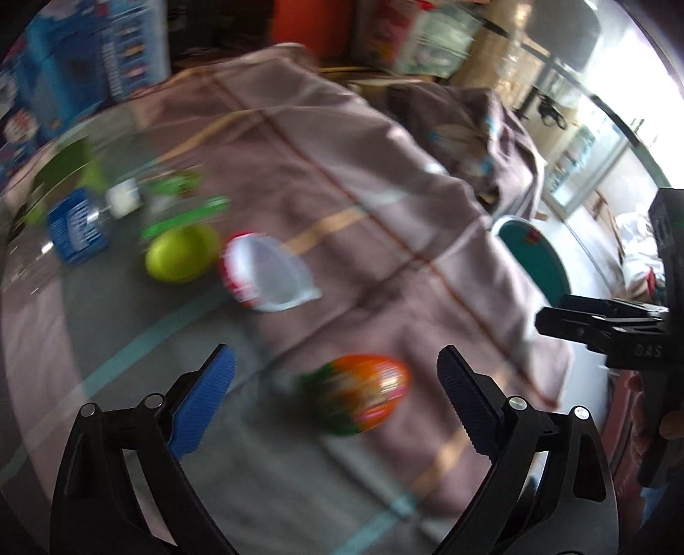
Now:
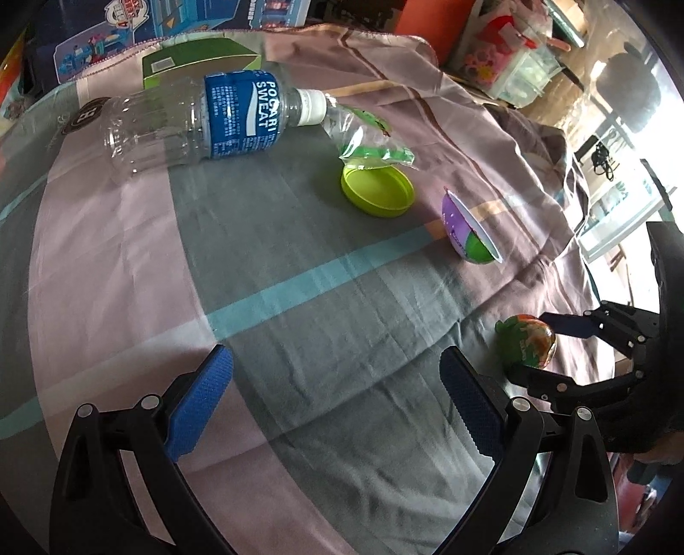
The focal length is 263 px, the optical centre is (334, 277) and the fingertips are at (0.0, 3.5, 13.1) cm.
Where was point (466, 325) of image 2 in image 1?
[263, 379]
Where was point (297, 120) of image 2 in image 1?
[115, 216]
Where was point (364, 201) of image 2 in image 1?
[164, 275]
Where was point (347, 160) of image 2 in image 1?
[151, 241]
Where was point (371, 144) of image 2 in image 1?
[169, 217]
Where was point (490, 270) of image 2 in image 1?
[306, 309]
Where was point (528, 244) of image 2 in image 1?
[387, 254]
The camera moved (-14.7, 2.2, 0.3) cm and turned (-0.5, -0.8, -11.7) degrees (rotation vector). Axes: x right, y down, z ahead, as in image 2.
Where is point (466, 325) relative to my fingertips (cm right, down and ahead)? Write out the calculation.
In image 1: (263, 379)
Lens distortion: too large to triangulate
Depth by eye ~ 15.5 cm
Right of the camera ~ 8.7 cm
Down from the camera ~ 3.2 cm
Offset = (right, down, depth) - fingertips = (8.7, 3.2, 15.5) - (0.0, 3.5, 13.1) = (8.7, -0.3, 2.4) cm
Between the fingers? no
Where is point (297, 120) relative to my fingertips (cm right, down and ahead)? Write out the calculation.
In image 1: (115, 216)
Lens distortion: too large to triangulate
Depth by eye ~ 16.5 cm
Right of the camera ~ -2.7 cm
Down from the camera ~ -11.4 cm
Offset = (right, down, depth) - fingertips = (-2.7, -11.4, 16.5) - (0.0, 3.5, 13.1) = (-2.7, -14.9, 3.4) cm
Between the fingers? no
